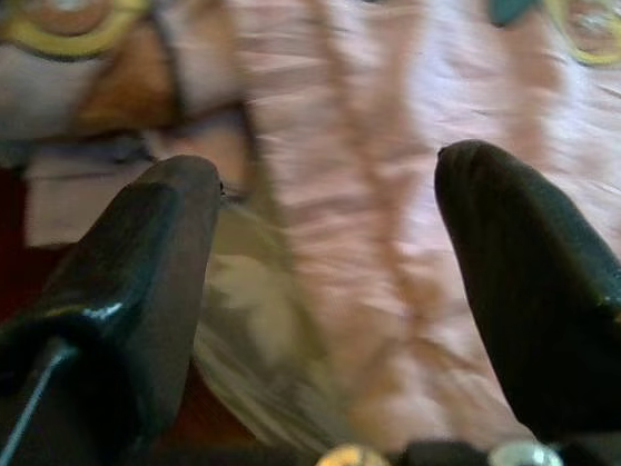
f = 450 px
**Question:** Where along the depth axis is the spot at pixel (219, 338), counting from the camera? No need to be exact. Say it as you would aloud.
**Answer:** thirty centimetres

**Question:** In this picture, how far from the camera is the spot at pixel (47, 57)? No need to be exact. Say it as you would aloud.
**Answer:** twenty-five centimetres

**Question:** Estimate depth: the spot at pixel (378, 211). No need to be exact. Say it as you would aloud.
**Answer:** twenty-three centimetres

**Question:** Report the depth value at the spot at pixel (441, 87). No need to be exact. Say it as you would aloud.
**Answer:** twenty-five centimetres

